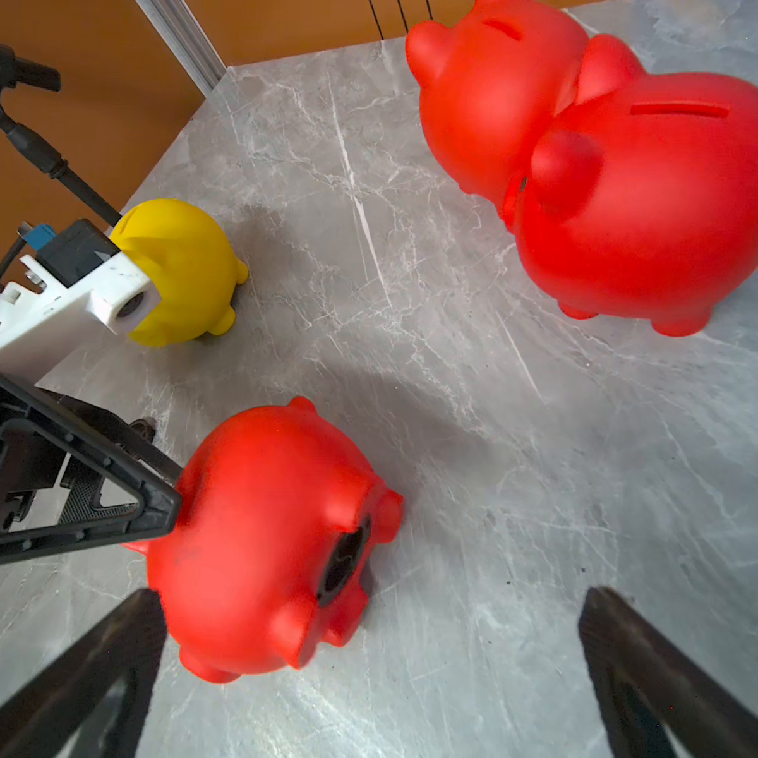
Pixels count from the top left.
Relative to the jaws and in their own frame, the red piggy bank at <673, 172> is 115 mm right, 78 mm up and 118 mm forward.
I can touch the smooth yellow piggy bank at <167, 235> with my fingertips by moving 158 mm left, 29 mm up and 269 mm forward.
